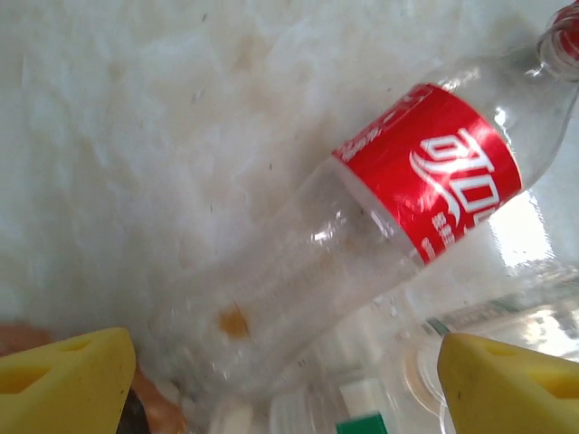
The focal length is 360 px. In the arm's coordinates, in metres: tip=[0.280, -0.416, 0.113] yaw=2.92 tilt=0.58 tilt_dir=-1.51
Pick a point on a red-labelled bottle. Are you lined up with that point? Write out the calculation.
Red-labelled bottle: pixel (425, 182)
Going straight down, the gripper lands at: (318, 302)
Gap right in the image: about 0.043 m
Gap up in the image: about 0.051 m
Image right, in the arm's axes = (cos(yaw), sin(yaw)) = (cos(2.92), sin(2.92)) = (-0.976, 0.220)
Image up, in the arm's axes = (-sin(yaw), cos(yaw)) = (-0.220, -0.976)
Move = gap right * image right + gap up * image up = 0.043 * (-0.976, 0.220) + 0.051 * (-0.220, -0.976) = (-0.053, -0.040) m
Target = tip + move = (0.280, -0.416) + (-0.053, -0.040) = (0.227, -0.456) m
Length of the move = sqrt((-0.053)^2 + (-0.040)^2) = 0.066 m
Lined up (within 0.02 m)? 0.066 >= 0.02, so no
